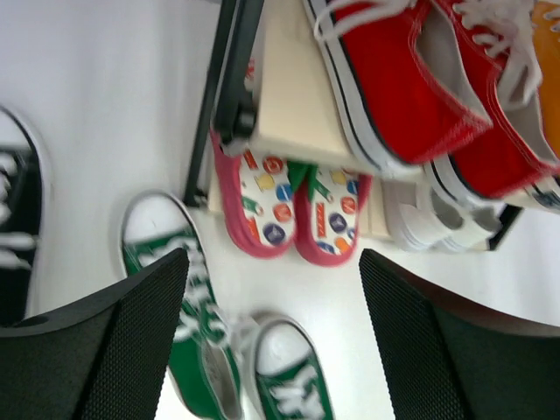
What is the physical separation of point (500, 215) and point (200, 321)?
0.503m

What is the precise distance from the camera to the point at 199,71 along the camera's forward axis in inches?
18.74

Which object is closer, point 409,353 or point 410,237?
point 409,353

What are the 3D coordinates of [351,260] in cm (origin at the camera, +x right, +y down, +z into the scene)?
(10.1, 6.9, 49.3)

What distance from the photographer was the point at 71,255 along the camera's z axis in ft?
1.217

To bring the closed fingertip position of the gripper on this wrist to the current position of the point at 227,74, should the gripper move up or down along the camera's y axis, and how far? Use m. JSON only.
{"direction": "up", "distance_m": 0.103}

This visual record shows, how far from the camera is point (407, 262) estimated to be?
52.9cm

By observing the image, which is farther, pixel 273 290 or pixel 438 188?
pixel 273 290

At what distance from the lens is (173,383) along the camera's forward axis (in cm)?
36.2

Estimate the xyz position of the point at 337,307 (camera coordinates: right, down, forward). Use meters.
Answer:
(0.077, 0.130, 0.468)

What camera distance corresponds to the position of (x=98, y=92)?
0.422 m

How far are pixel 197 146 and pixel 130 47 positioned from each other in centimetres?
19.3

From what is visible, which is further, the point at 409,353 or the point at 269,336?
the point at 269,336

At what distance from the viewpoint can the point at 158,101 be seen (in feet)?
1.462

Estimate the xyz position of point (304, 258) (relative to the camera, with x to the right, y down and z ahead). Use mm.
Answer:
(29, 57, 425)

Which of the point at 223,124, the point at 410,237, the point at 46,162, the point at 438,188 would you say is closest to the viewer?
the point at 223,124

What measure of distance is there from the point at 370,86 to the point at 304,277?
0.967 ft

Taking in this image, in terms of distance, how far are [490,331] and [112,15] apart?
1.806ft

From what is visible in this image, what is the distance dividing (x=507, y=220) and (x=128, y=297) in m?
0.617

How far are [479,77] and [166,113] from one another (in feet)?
1.176

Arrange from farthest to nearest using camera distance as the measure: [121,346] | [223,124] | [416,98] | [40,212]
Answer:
[40,212] → [223,124] → [416,98] → [121,346]

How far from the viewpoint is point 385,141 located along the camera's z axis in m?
0.219

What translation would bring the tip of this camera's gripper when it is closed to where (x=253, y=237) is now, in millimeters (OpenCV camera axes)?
(-27, 10, 228)

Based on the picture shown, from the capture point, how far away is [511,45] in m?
0.233

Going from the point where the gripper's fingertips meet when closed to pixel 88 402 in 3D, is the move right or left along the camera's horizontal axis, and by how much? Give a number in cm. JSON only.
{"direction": "left", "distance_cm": 3.7}

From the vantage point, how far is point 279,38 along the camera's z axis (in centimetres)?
24.5

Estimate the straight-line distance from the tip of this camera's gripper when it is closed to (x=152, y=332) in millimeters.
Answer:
61
